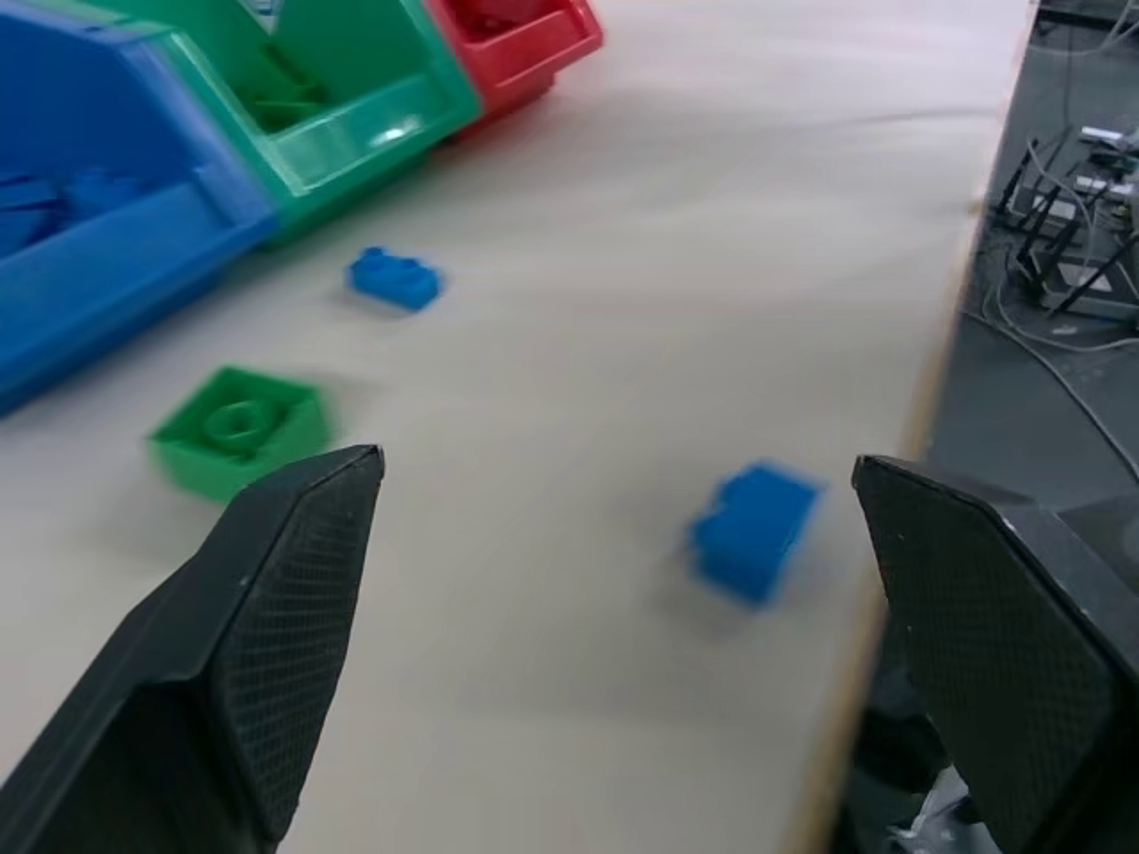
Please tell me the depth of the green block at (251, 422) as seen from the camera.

~18.0 cm

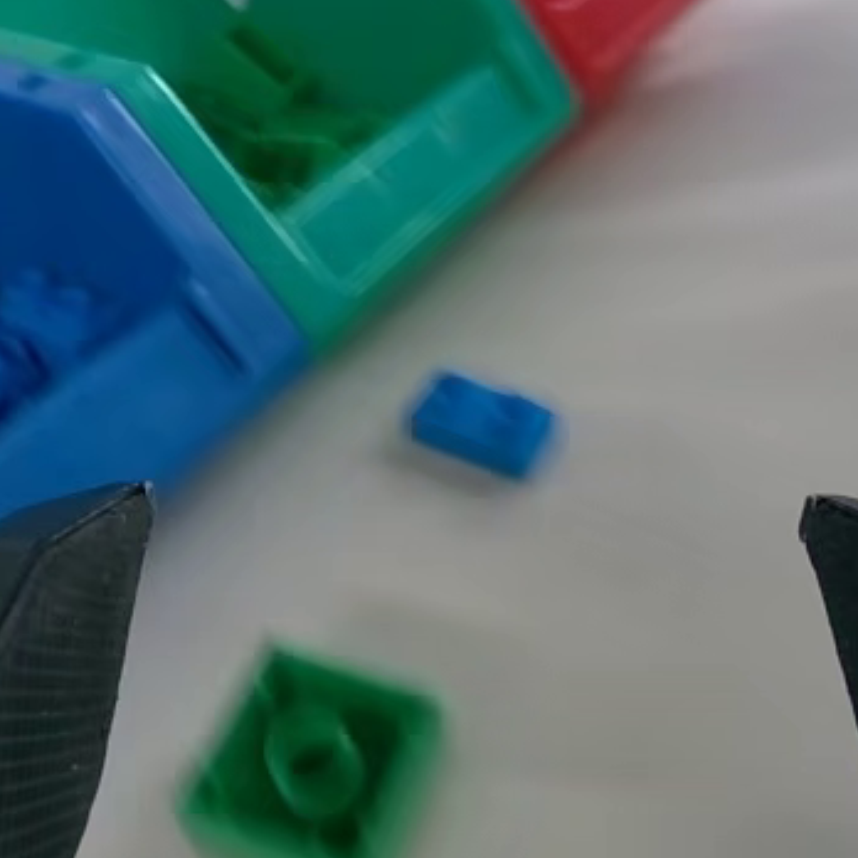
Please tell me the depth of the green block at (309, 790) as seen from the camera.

~14.9 cm

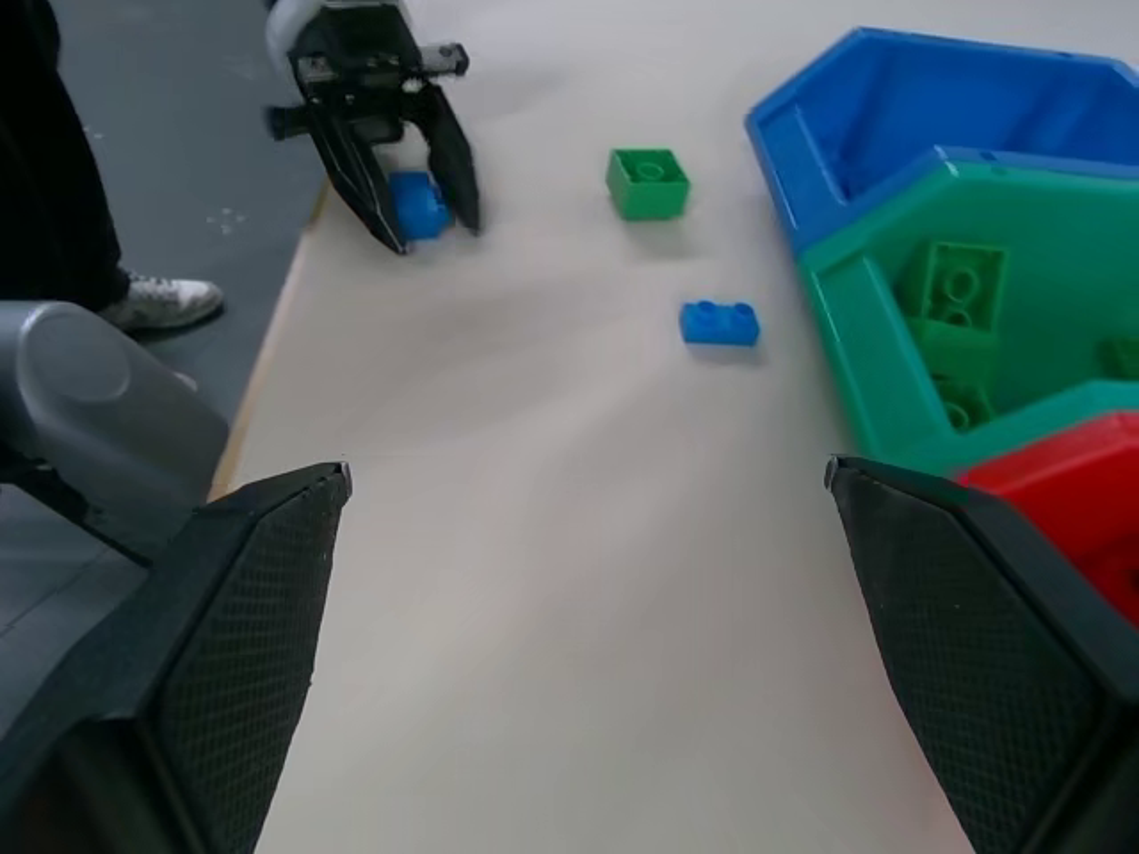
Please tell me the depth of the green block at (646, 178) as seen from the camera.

~33.7 cm

